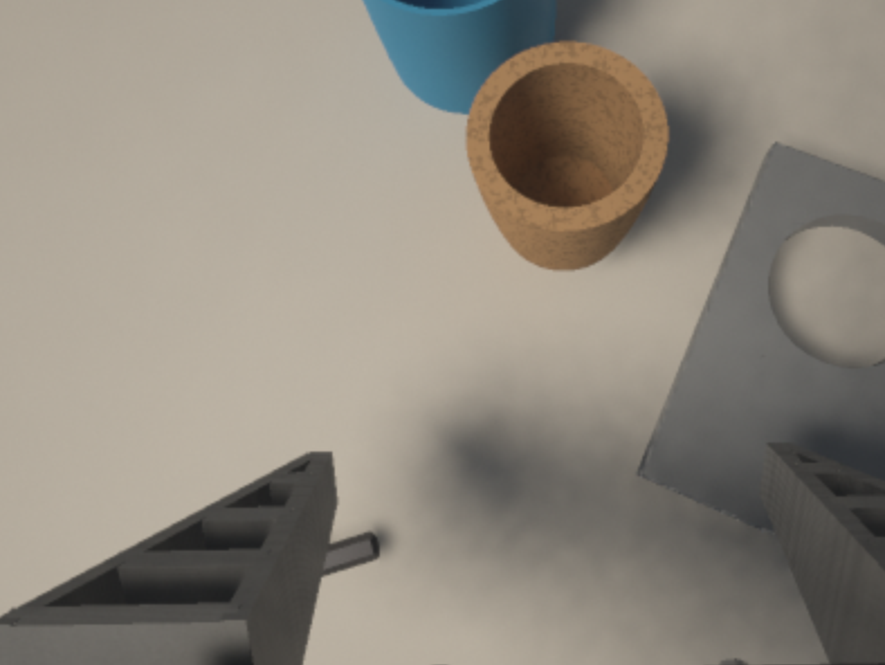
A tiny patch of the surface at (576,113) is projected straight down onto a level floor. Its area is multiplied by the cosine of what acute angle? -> 86 deg
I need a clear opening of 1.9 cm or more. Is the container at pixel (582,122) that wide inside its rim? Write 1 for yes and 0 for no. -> 1
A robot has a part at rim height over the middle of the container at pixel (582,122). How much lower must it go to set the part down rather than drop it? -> 4.1 cm
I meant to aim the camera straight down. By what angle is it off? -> 13 deg
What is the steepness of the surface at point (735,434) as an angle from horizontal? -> 0 deg
